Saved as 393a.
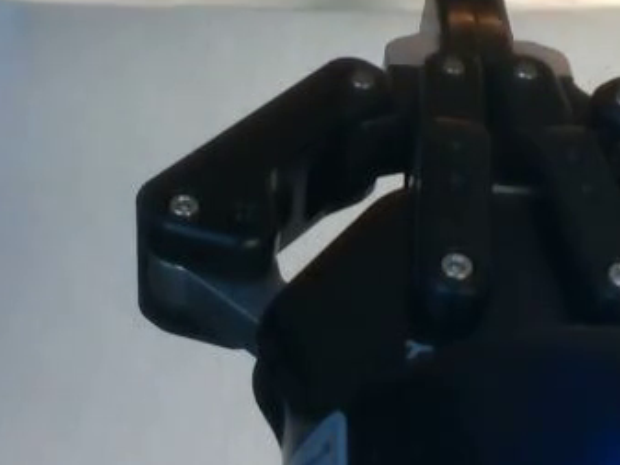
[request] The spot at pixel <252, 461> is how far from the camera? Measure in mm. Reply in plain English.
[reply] It's 571 millimetres away.
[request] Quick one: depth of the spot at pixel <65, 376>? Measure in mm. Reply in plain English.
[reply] Its depth is about 545 millimetres.
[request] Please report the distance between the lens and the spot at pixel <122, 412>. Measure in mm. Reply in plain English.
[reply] Roughly 556 millimetres.
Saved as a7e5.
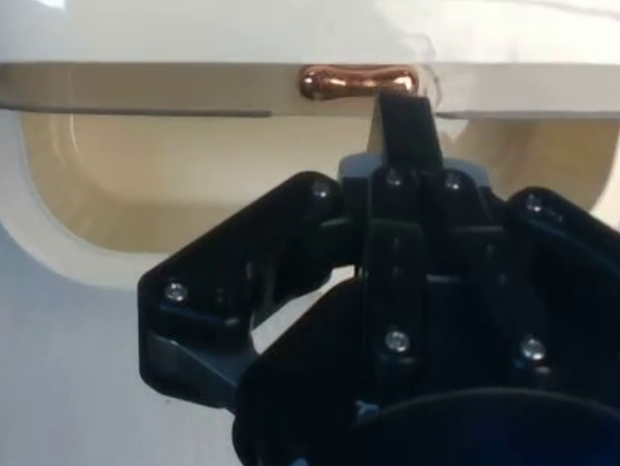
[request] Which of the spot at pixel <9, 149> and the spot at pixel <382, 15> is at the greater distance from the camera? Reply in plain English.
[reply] The spot at pixel <9, 149>.
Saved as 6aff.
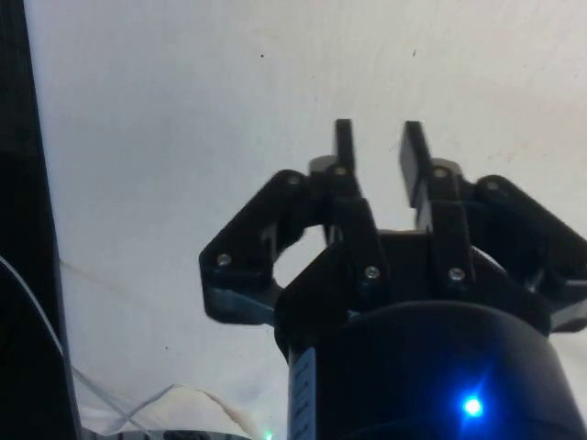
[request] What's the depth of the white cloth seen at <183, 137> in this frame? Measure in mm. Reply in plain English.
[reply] Depth: 484 millimetres.
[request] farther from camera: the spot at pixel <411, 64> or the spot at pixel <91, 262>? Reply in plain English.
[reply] Probably the spot at pixel <91, 262>.
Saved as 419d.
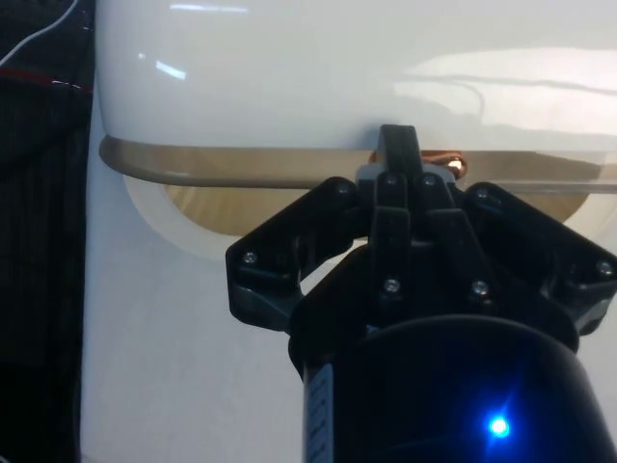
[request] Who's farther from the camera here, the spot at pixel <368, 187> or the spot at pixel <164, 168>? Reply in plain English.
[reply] The spot at pixel <164, 168> is the more distant one.
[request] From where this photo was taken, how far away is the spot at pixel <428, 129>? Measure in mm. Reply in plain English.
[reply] The spot at pixel <428, 129> sits about 270 millimetres away.
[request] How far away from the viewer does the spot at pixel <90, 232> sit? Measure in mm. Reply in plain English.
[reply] Roughly 578 millimetres from the viewpoint.
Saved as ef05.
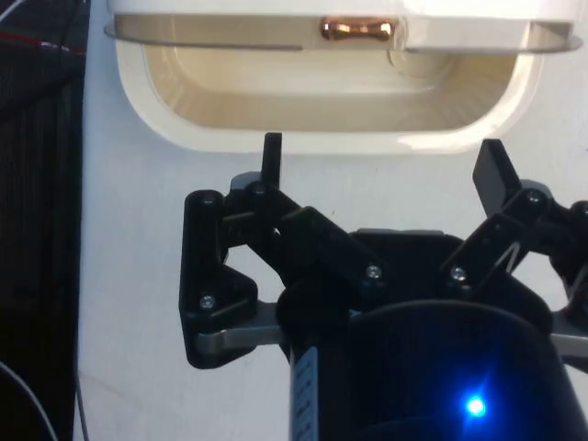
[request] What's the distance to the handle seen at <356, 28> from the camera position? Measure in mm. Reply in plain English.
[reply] Roughly 331 millimetres.
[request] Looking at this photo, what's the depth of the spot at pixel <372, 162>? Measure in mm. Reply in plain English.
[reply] I'd say 642 millimetres.
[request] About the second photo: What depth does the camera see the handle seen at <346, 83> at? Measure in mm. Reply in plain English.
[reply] About 335 millimetres from the camera.
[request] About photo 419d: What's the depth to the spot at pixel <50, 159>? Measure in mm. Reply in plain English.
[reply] About 1275 millimetres from the camera.
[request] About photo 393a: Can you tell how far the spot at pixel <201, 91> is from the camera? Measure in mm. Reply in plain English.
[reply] Somewhere near 480 millimetres.
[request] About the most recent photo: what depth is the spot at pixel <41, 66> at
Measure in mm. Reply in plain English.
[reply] The spot at pixel <41, 66> sits about 1369 millimetres away.
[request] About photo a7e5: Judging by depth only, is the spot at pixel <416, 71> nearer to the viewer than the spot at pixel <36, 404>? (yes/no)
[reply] yes
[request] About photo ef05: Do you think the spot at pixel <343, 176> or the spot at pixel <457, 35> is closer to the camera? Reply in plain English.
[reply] That's the spot at pixel <457, 35>.
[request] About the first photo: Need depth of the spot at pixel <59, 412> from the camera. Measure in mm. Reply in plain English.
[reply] It's roughly 555 millimetres from the lens.
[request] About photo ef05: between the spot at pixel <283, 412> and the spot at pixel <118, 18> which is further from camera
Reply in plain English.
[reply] The spot at pixel <283, 412> lies farther out.
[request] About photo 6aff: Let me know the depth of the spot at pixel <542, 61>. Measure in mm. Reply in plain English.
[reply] About 424 millimetres from the camera.
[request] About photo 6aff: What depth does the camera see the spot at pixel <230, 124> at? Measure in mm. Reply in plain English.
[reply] I'd estimate 472 millimetres.
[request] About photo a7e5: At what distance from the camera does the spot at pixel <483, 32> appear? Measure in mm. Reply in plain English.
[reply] It's roughly 339 millimetres from the lens.
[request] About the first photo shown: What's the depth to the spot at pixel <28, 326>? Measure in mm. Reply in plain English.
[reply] Looks like 532 millimetres.
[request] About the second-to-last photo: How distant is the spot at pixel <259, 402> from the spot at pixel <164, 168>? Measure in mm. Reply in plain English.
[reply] Close to 441 millimetres.
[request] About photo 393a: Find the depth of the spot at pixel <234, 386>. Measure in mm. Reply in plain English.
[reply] Roughly 550 millimetres from the viewpoint.
